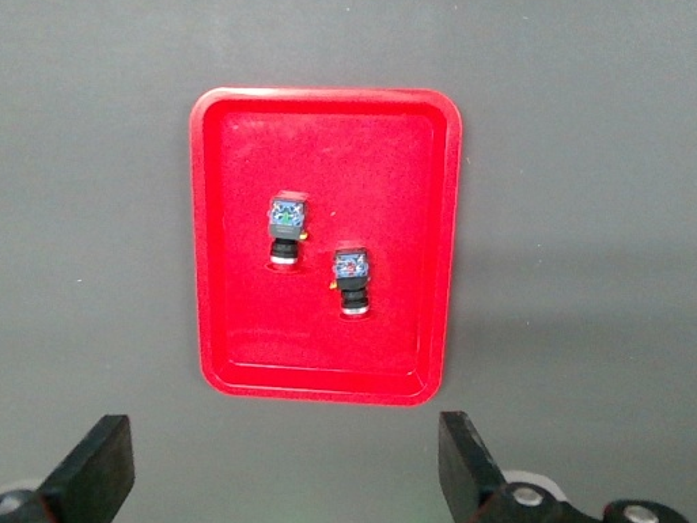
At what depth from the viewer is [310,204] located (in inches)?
21.90

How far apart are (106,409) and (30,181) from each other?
11.26 inches

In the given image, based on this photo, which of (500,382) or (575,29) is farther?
(500,382)

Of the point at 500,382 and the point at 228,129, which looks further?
the point at 500,382

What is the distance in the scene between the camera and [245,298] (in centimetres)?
58.7

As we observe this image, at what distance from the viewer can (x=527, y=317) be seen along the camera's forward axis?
581 mm

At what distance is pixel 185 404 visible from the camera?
62.7cm

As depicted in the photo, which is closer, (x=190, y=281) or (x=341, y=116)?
(x=341, y=116)

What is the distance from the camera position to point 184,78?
1.728 ft

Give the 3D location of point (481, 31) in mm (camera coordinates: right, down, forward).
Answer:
(128, -221, 506)

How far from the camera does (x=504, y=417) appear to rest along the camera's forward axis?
61.3 cm

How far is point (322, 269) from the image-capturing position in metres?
0.575

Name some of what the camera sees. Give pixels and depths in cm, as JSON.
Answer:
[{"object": "red tray", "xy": [398, 175], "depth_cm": 54.5}]

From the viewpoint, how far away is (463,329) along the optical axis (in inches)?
23.13

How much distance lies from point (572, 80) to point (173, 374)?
0.535 metres

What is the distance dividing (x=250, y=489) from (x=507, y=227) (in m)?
0.441

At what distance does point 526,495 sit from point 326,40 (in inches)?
19.20

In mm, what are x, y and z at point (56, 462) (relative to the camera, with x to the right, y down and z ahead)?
(-375, 258, 657)
